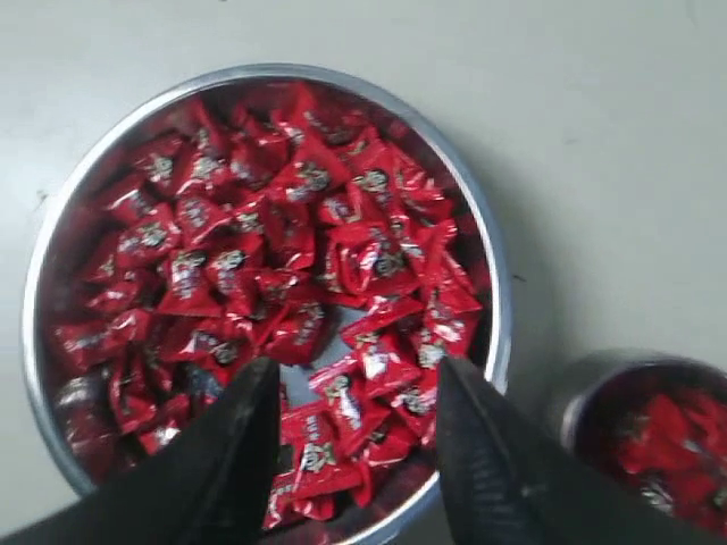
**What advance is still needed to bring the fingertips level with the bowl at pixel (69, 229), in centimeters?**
About 17 cm

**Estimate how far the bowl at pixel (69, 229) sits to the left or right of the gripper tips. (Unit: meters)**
Left by 0.15 m

